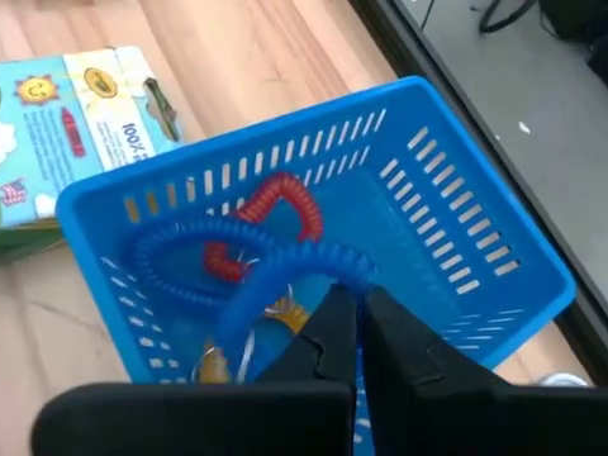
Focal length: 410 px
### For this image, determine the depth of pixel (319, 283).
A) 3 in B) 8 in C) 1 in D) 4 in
B

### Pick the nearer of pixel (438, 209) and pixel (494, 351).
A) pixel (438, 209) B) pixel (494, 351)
B

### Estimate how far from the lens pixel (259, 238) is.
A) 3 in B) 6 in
B

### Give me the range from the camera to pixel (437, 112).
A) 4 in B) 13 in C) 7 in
C

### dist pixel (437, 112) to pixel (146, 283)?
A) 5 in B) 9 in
A

